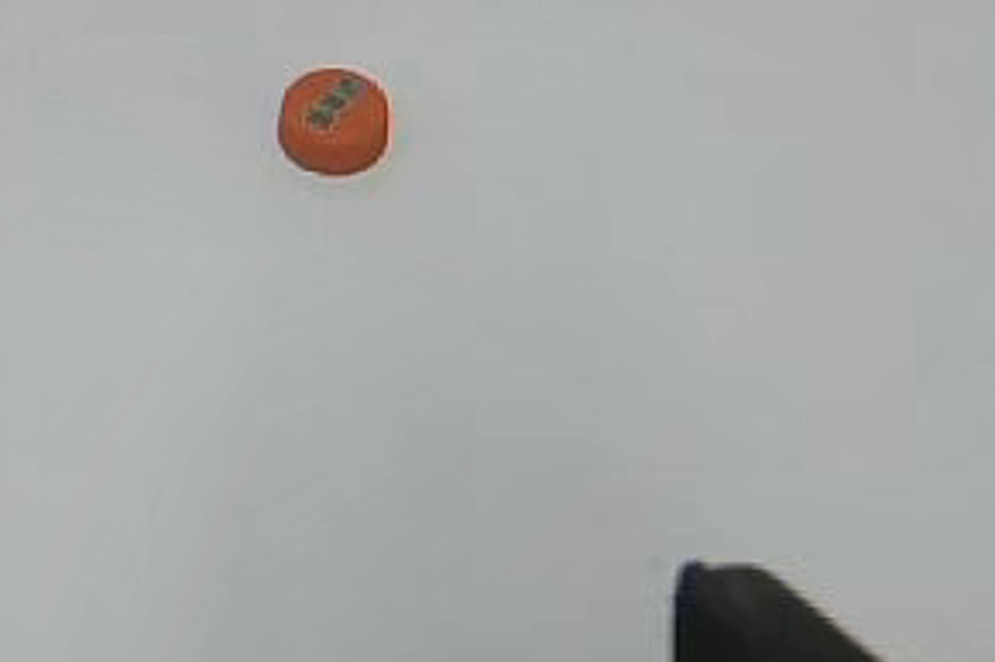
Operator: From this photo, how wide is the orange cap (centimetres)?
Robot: About 2.8 cm
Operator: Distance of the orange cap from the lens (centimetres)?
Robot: About 43.8 cm
